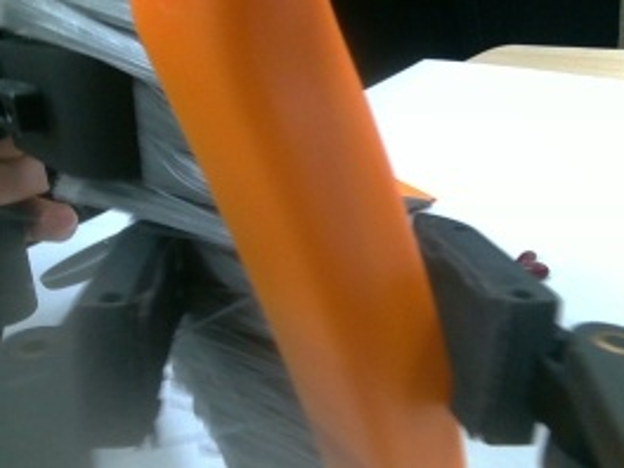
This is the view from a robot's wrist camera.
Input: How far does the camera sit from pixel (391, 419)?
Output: 89 mm.
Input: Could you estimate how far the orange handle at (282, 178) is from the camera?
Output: 71 mm.
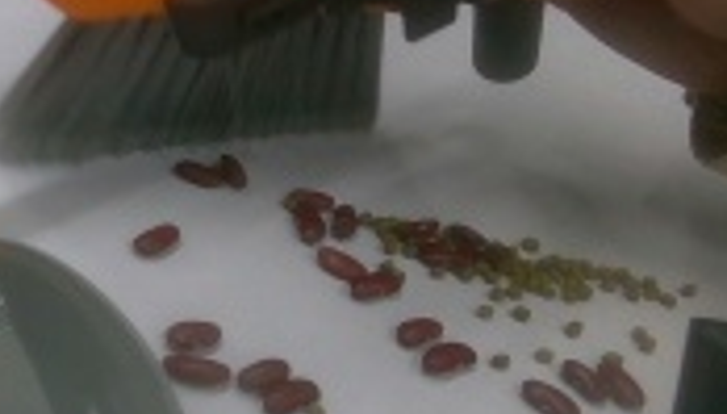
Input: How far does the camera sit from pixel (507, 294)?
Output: 289 mm.
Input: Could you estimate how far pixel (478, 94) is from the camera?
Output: 398 mm.
